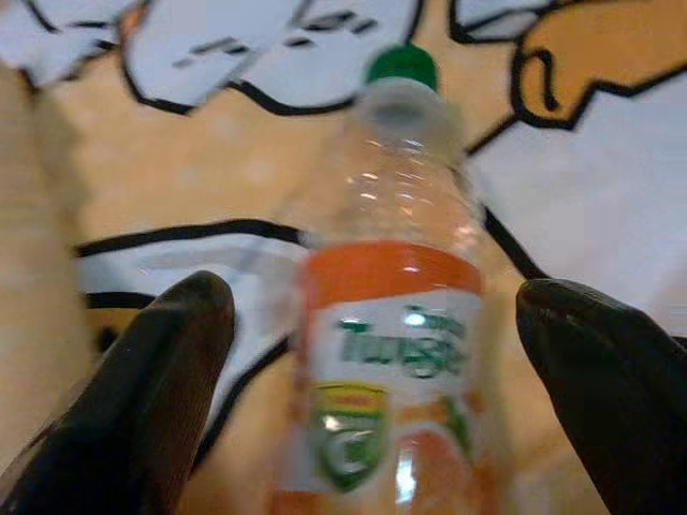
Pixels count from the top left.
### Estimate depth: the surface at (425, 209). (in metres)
Approximately 0.136 metres.

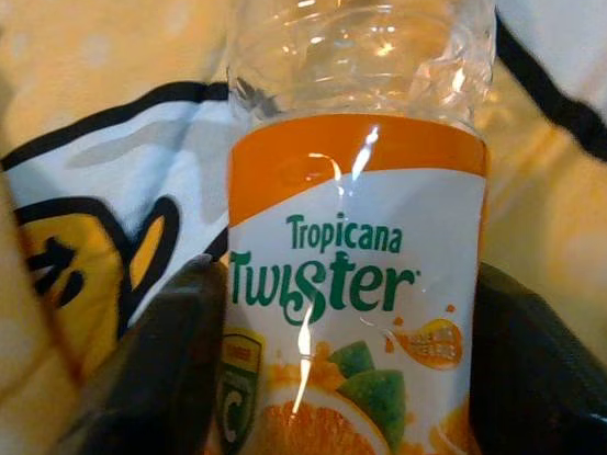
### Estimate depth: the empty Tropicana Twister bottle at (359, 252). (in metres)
Approximately 0.072 metres.

